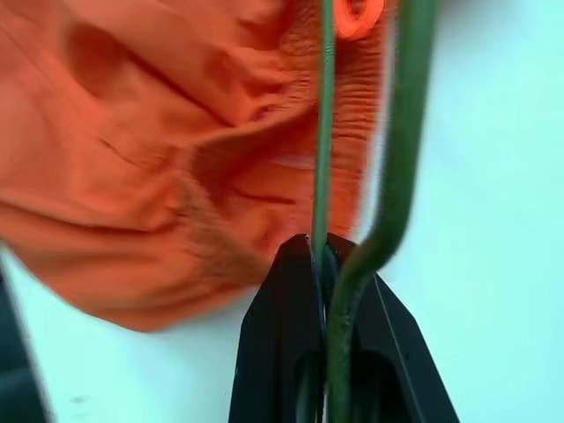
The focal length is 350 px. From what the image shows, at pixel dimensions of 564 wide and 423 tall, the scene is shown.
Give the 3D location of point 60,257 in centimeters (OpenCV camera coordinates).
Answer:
(-7.3, 1.6, 11.6)

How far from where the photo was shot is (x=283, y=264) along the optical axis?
0.077m

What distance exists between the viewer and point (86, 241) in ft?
0.382

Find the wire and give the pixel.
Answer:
(323, 159)

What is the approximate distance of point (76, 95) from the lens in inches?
5.05

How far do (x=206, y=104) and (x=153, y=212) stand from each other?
0.140ft

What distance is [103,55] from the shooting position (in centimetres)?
12.6

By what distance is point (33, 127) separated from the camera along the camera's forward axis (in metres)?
0.126

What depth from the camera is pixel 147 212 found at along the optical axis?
0.382 feet

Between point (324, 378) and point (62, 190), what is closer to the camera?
point (324, 378)

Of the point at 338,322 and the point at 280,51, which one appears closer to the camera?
the point at 338,322

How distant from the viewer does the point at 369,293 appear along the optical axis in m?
0.068

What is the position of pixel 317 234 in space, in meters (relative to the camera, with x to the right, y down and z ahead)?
(0.010, 0.006, 0.090)

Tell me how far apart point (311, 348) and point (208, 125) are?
0.090 meters

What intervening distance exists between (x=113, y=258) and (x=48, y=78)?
7.4cm

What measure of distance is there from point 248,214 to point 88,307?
61mm

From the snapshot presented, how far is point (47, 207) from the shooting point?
0.118 meters
